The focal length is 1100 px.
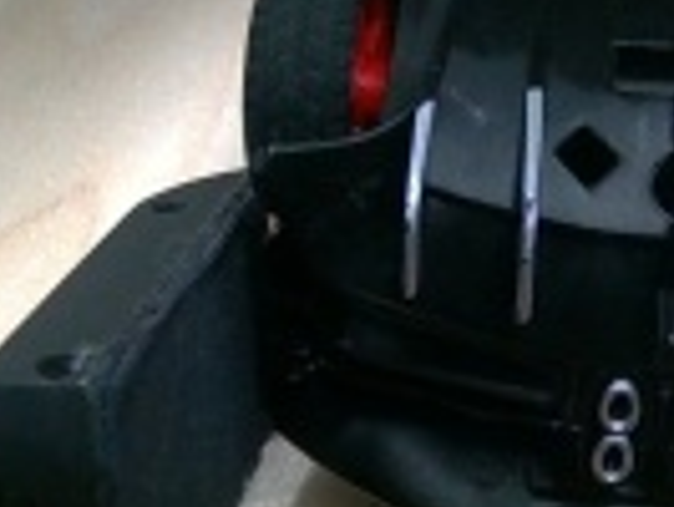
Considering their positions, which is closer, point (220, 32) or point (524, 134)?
point (524, 134)

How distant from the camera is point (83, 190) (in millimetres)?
136

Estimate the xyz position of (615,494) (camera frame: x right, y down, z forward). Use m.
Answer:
(0.020, 0.017, 0.076)

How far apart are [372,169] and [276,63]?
0.035 feet

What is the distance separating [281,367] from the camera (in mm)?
89

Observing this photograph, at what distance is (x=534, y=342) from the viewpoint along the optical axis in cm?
7.2

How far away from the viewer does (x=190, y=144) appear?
135mm

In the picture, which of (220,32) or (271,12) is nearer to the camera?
(271,12)

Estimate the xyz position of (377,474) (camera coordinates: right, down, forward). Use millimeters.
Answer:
(3, 16, 84)

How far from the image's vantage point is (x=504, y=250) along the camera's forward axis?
7.0 centimetres

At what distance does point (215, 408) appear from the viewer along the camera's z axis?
0.08 metres

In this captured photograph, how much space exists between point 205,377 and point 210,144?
0.06 m

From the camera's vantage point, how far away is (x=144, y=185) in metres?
0.13

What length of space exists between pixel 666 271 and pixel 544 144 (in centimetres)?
1.1

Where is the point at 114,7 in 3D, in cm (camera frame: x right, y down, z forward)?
(-2.8, -3.2, 14.7)

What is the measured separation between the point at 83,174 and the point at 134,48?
18 mm

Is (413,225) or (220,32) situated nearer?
(413,225)

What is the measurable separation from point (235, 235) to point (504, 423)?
0.076 feet

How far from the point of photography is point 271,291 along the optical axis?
87mm

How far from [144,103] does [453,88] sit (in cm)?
7.3

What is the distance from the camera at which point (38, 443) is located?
0.214ft
